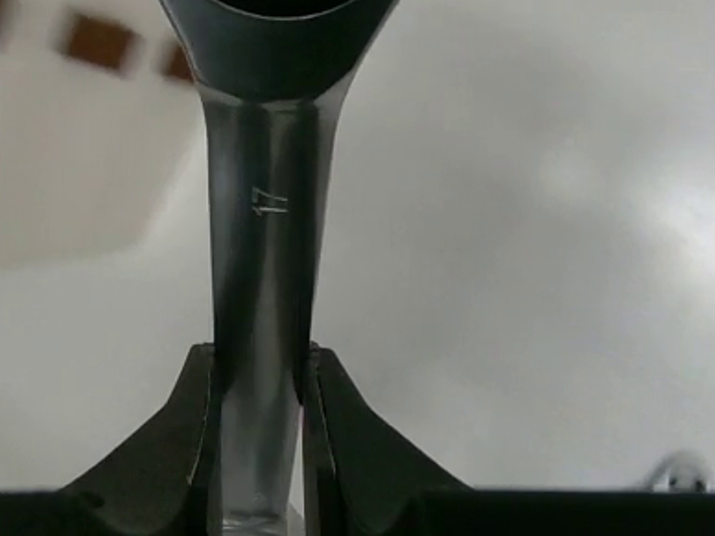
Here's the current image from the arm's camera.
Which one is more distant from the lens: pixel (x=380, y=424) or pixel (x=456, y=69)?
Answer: pixel (x=456, y=69)
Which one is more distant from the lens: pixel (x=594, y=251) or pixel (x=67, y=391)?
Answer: pixel (x=67, y=391)
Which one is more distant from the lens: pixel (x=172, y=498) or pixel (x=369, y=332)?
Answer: pixel (x=369, y=332)
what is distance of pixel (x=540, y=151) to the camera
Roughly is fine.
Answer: 0.36 metres
